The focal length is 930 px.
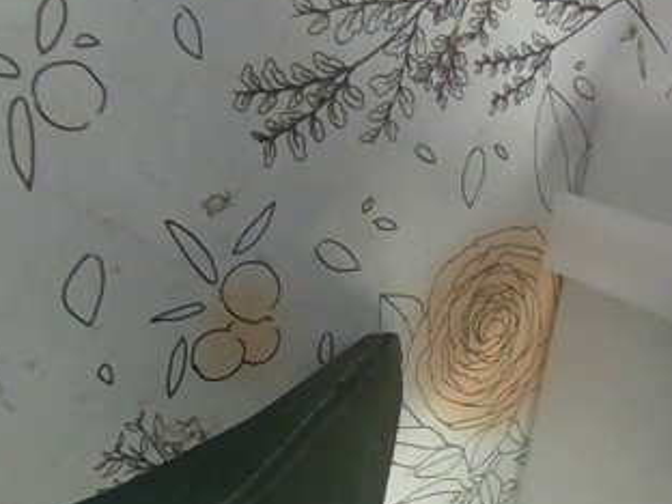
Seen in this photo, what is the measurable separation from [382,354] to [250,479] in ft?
0.17

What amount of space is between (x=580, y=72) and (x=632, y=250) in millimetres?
34

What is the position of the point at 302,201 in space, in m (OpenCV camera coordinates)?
(-0.004, -0.007, 0.137)

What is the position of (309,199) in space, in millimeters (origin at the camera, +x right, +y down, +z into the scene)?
(-3, -8, 137)

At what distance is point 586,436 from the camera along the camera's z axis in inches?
6.63

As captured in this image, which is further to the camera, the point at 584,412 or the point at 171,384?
the point at 584,412

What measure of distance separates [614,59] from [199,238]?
3.26 inches

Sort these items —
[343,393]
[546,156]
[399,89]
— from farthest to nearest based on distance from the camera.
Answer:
[546,156] → [399,89] → [343,393]

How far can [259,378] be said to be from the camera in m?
0.14

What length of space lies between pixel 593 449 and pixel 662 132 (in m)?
0.06

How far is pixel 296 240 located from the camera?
0.454 ft

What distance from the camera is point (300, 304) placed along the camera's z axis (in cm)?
14.2

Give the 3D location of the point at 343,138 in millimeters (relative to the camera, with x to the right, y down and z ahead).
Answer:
(2, -16, 137)

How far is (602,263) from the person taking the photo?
155 millimetres

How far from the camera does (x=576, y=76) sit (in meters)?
0.16

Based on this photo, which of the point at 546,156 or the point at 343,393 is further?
the point at 546,156

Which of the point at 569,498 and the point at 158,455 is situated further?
the point at 569,498

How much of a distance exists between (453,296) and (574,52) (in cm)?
4.8

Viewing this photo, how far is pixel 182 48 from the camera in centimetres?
12.1

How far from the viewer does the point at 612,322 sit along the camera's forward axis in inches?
6.37

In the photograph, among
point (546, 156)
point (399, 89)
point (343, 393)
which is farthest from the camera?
point (546, 156)

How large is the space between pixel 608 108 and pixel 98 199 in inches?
3.62

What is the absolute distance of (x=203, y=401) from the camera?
0.454 ft
